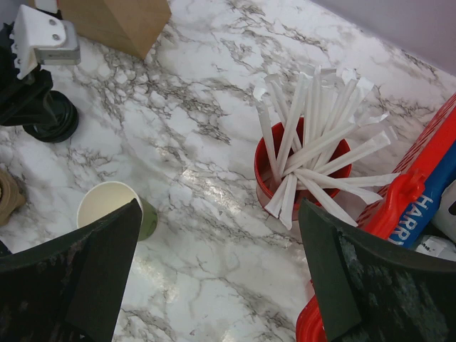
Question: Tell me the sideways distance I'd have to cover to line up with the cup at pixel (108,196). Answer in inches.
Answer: 6.3 inches left.

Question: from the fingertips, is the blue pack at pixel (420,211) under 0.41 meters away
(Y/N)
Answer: Y.

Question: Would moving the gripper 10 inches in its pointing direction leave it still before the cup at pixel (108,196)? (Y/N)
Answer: N.

